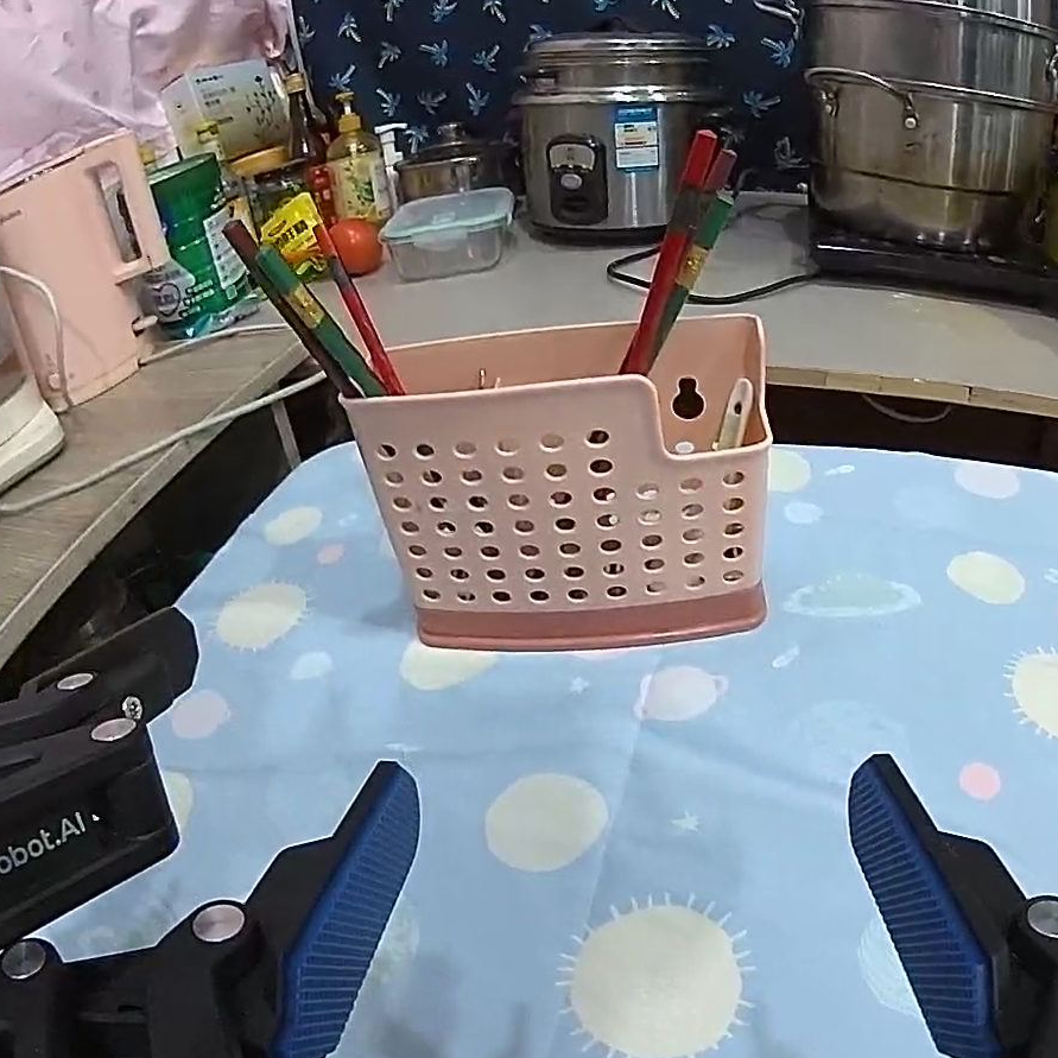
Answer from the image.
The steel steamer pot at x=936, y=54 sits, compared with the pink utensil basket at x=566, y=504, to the right in the photo.
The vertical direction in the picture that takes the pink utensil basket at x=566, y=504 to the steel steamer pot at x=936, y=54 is up.
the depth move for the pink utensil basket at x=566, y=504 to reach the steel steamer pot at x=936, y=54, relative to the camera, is farther
